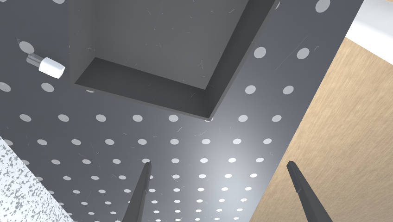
The gripper's remaining advance to be level with the plug is 148mm.
For alignment with the plug, the direction of travel is left.
